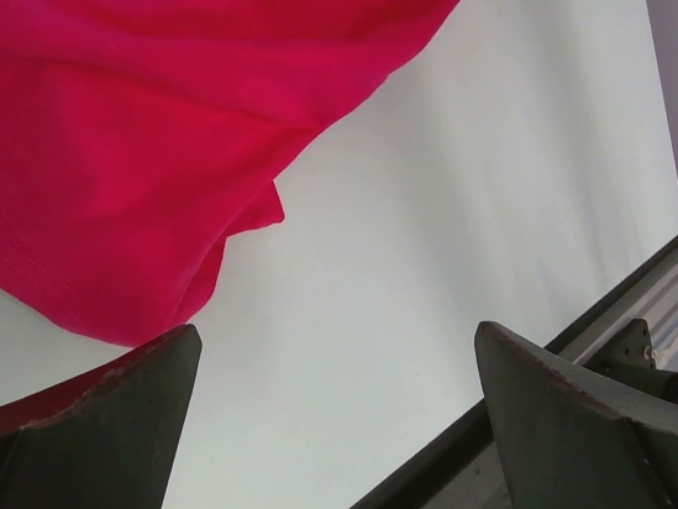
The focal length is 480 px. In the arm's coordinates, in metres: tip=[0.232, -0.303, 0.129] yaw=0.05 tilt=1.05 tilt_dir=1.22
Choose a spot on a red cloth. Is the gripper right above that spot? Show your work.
Red cloth: pixel (126, 117)
Spot straight below the gripper: (207, 322)
Error right in the picture ≈ -0.043 m
Error up in the picture ≈ 0.095 m
Picture right, in the arm's axes = (cos(yaw), sin(yaw)) = (cos(0.05), sin(0.05)) = (0.999, 0.050)
Picture up, in the arm's axes = (-sin(yaw), cos(yaw)) = (-0.050, 0.999)
Move = error right × picture right + error up × picture up = -0.043 × (0.999, 0.050) + 0.095 × (-0.050, 0.999) = (-0.048, 0.093) m
Target = tip + move = (0.232, -0.303) + (-0.048, 0.093) = (0.184, -0.210) m
Length of the move = √((-0.048)² + 0.093²) = 0.105 m
Lined up (within 0.02 m)? 0.105 ≥ 0.02, so no
